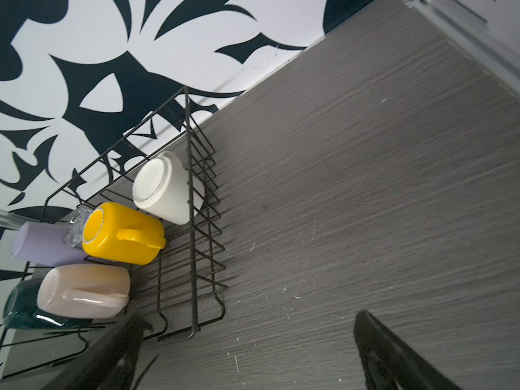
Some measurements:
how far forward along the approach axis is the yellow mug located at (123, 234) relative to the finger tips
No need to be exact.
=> About 198 mm
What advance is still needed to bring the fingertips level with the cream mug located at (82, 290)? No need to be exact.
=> About 173 mm
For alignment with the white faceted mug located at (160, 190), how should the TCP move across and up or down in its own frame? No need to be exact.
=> Left 122 mm, down 44 mm
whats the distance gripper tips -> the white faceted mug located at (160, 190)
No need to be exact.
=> About 256 mm
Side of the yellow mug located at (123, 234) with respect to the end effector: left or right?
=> Left
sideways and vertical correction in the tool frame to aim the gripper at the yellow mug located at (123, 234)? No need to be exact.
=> Left 177 mm, down 99 mm
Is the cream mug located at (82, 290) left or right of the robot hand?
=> Left
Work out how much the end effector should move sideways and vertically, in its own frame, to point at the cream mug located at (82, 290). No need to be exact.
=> Left 245 mm, down 175 mm
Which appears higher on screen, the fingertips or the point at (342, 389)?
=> The fingertips
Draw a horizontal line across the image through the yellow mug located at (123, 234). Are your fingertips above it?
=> No
